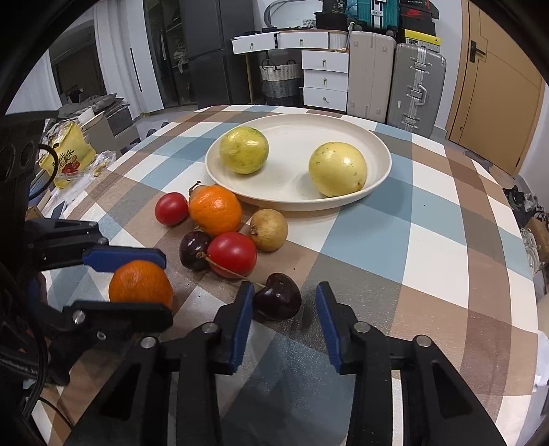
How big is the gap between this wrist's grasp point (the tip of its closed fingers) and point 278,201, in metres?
0.07

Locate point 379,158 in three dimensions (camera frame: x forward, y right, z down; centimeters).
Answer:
(20.1, 10.3, -8.6)

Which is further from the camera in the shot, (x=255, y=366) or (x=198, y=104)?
(x=198, y=104)

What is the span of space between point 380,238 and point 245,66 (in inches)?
81.11

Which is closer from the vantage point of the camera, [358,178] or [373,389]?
[373,389]

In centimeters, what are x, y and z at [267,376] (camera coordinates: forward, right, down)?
(10.1, -1.0, 7.8)

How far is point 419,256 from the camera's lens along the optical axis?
0.14 m

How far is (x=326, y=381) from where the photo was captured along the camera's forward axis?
0.318 feet

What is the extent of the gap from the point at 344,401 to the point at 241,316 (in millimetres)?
77

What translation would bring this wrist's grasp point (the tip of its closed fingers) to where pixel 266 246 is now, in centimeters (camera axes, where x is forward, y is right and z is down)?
(1.3, -1.4, -3.1)

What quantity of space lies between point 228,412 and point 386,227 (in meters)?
0.18

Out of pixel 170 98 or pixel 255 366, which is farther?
pixel 170 98

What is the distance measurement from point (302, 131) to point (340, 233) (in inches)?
7.19

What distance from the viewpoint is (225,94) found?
5.203ft

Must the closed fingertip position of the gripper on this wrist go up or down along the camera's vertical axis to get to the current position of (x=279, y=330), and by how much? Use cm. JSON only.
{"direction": "down", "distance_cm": 1.9}

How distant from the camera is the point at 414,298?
0.403 ft

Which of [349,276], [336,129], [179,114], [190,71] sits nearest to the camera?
[349,276]

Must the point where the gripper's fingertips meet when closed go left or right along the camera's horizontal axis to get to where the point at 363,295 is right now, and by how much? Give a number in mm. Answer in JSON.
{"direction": "right", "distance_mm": 51}

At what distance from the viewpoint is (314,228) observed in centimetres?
16.7

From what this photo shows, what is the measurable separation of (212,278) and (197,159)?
0.623 feet

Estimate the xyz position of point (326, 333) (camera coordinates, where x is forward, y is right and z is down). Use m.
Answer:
(0.090, 0.019, 0.045)

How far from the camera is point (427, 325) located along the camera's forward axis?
109 mm

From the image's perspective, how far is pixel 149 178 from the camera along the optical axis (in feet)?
0.78

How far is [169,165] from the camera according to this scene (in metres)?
0.25

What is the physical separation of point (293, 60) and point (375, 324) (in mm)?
2202

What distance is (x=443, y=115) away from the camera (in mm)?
1218

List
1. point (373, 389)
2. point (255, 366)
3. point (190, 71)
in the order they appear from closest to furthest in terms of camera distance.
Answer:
point (373, 389) → point (255, 366) → point (190, 71)
